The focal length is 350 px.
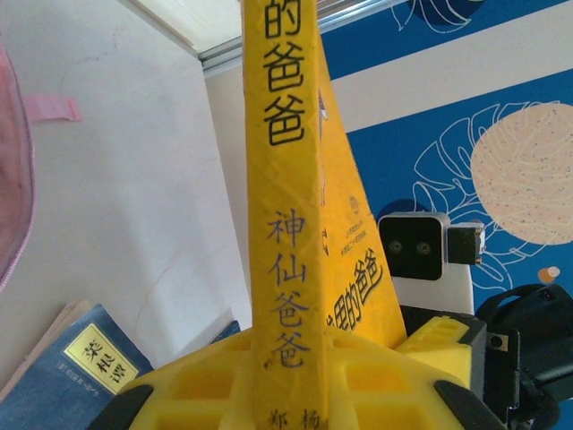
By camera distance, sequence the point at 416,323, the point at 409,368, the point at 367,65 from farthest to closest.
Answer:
the point at 367,65 > the point at 416,323 > the point at 409,368

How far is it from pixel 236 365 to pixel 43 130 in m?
0.377

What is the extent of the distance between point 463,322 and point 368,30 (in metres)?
0.644

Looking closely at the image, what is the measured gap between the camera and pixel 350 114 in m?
0.689

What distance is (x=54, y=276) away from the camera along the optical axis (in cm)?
32.3

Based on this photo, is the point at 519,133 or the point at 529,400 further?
the point at 519,133

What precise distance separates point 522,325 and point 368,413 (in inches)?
9.67

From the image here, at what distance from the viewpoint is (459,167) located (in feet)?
2.071

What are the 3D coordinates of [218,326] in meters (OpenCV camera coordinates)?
(-0.109, 0.179, 0.563)

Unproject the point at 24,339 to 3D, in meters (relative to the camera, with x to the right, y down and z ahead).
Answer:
(-0.216, 0.103, 0.287)

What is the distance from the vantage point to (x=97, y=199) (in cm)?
39.0

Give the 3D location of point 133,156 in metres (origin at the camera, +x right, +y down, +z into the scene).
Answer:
(-0.202, -0.077, 0.463)

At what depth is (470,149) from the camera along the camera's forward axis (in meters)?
0.625

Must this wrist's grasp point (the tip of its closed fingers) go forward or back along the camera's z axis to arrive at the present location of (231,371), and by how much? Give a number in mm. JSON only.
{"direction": "back", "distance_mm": 23}

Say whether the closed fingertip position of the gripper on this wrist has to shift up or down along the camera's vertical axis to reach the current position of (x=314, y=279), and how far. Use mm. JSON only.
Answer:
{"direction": "up", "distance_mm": 25}

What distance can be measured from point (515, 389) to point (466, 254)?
7.5 cm

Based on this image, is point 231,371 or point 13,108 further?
point 13,108

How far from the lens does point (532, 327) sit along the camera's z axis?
24.3 centimetres

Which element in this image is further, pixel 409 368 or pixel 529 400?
pixel 529 400

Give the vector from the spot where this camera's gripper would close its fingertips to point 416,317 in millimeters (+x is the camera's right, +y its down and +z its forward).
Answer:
(78, 29, 123)

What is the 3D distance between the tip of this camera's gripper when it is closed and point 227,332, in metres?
0.512

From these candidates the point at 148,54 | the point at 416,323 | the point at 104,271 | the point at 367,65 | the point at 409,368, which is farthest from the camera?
the point at 367,65

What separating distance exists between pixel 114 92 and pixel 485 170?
604 millimetres

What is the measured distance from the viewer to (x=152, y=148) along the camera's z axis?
50.3 cm

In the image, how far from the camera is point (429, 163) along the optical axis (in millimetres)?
647

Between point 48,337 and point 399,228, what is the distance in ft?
0.965

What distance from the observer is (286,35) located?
57mm
